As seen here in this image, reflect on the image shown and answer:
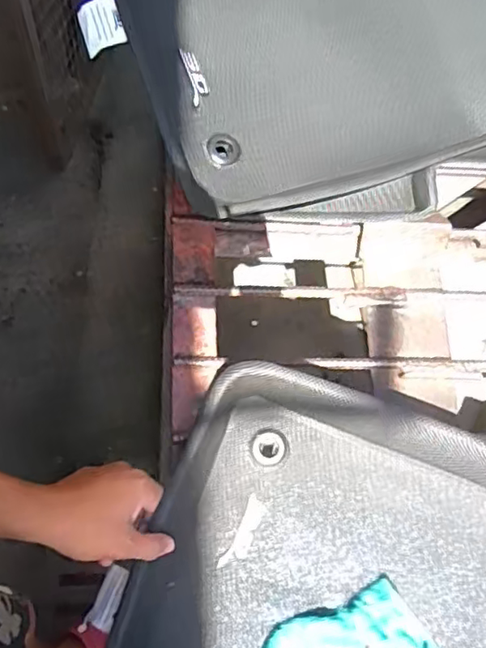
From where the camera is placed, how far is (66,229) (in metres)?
1.99

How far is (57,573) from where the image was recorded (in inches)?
52.14

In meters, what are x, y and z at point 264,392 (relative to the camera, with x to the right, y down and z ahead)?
(0.023, 0.073, 0.605)

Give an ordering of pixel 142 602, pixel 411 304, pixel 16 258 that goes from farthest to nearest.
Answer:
1. pixel 16 258
2. pixel 411 304
3. pixel 142 602

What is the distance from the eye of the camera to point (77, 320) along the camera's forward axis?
174.4 cm

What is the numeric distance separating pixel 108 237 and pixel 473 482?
1566 millimetres

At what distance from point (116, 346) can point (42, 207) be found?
66.1 centimetres

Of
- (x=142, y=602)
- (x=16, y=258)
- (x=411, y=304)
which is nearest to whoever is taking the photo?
(x=142, y=602)

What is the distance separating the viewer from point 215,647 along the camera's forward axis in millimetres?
566

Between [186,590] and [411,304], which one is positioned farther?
[411,304]

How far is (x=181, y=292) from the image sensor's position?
0.69m

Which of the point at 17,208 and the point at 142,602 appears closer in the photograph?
the point at 142,602

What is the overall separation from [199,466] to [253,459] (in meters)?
0.06

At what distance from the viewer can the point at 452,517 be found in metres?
0.61

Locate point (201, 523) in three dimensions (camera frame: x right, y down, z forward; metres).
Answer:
(-0.042, 0.204, 0.588)

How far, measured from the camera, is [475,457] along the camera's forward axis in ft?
1.94

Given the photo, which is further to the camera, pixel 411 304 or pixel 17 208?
pixel 17 208

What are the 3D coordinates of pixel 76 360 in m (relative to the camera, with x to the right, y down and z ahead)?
(-0.473, 0.109, 1.671)

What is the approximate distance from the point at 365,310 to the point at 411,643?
0.36m

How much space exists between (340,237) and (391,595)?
42.2 cm

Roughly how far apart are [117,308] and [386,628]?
1351 millimetres

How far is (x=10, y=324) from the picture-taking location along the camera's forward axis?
5.674 ft

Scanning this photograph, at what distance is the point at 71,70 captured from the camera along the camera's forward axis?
2058mm
